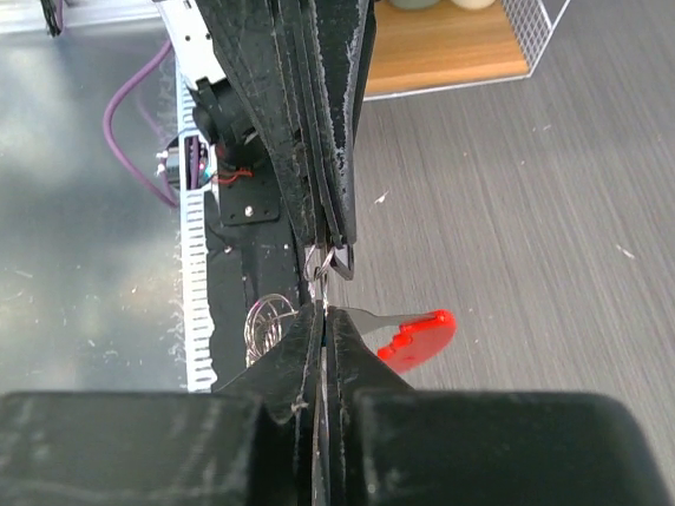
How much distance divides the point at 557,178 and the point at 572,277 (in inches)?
5.11

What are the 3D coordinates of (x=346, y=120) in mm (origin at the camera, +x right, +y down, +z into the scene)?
(2, -33, 116)

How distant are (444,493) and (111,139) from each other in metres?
0.647

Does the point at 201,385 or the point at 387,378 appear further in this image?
the point at 201,385

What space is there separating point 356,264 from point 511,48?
37.7cm

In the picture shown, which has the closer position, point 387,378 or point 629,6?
point 387,378

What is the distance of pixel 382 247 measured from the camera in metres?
0.539

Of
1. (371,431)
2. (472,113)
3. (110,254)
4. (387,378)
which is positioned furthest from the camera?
(472,113)

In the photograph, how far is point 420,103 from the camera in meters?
0.615

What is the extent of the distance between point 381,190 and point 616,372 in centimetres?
32.6

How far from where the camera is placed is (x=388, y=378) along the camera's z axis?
0.088 meters

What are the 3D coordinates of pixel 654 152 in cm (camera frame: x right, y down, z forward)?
(40.6, -12.8, 59.3)

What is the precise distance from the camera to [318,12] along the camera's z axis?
0.334ft

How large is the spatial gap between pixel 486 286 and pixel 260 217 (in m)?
0.271

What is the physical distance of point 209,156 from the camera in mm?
579

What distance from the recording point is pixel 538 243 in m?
0.543

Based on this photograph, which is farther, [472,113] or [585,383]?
[472,113]

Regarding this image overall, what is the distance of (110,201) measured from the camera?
55.4cm

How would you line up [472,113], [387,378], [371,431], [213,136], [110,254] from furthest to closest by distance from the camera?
[472,113] → [110,254] → [213,136] → [387,378] → [371,431]

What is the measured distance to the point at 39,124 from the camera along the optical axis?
1.951 feet

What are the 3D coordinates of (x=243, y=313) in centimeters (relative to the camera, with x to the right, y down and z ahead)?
(-10.3, 6.6, 50.6)

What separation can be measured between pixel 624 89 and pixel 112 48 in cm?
70.8

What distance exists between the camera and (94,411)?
0.109ft
